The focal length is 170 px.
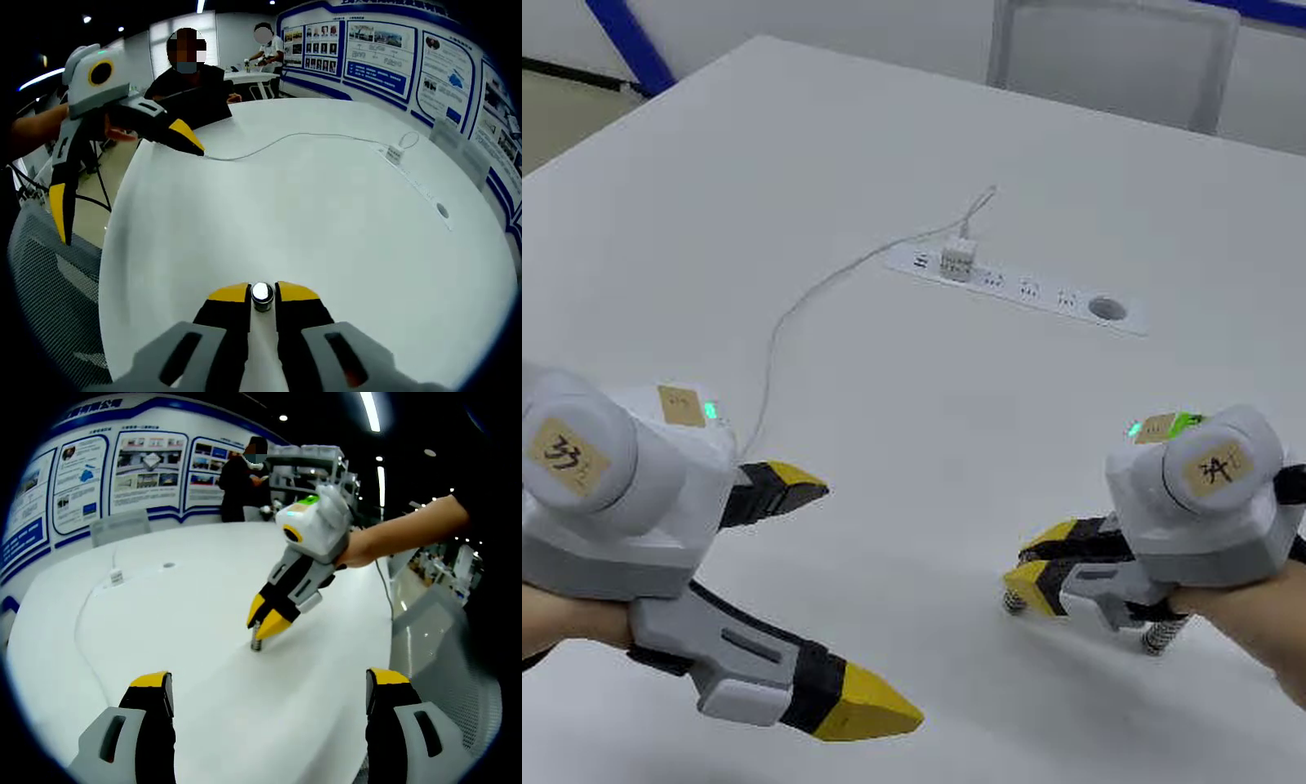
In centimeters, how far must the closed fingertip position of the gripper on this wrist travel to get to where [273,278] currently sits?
3.5

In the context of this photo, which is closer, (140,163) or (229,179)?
(229,179)

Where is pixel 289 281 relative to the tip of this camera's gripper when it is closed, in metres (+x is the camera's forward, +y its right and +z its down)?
(0.029, 0.021, 0.015)

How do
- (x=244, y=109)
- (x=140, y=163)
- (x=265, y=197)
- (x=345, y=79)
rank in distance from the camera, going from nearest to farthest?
(x=265, y=197) → (x=140, y=163) → (x=244, y=109) → (x=345, y=79)

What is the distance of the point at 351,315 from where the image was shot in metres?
0.124

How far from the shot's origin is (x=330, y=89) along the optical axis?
2357 mm

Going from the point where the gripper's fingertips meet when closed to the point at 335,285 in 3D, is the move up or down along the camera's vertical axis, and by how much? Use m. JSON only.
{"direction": "down", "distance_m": 0.022}

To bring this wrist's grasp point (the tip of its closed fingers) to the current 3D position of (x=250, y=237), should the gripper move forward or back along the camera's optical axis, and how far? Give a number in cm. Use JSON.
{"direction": "forward", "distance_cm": 6.5}

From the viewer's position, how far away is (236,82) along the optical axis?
1.592 metres

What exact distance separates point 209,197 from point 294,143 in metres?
0.211

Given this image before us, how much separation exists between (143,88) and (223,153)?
447.9 cm

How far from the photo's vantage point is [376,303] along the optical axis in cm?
12.8

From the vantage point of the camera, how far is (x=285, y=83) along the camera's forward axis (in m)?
3.593

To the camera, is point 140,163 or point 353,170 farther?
point 140,163

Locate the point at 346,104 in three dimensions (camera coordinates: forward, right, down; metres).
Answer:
(0.656, 0.392, -0.468)

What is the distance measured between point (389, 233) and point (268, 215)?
17.0 centimetres

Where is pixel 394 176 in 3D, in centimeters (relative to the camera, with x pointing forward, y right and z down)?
(27.2, 26.3, -5.1)

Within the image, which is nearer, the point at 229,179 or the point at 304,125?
the point at 229,179

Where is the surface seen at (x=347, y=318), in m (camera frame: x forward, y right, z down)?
(0.123, 0.080, 0.111)

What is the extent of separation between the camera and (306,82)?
2.850m

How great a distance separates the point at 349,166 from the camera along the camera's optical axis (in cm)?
28.7

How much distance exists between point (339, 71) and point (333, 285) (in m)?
3.006

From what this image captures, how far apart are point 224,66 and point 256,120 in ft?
13.456

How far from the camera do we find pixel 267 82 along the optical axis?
6.153ft

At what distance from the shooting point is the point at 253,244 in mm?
184

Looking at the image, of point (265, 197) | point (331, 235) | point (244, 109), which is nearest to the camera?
point (331, 235)

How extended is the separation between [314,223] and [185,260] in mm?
157
